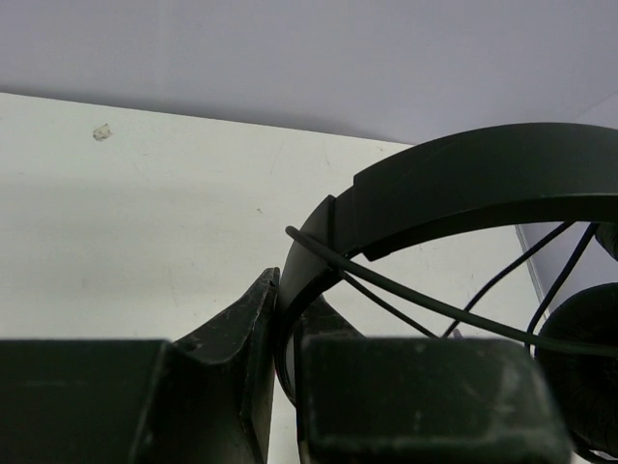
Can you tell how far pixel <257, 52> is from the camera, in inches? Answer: 21.2 in
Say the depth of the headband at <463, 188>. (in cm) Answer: 7.0 cm
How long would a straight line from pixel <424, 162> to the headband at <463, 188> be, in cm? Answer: 1.1 cm
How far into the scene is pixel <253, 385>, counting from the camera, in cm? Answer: 7.4 cm
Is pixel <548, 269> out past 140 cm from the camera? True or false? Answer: false
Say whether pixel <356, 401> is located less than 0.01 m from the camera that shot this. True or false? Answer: false
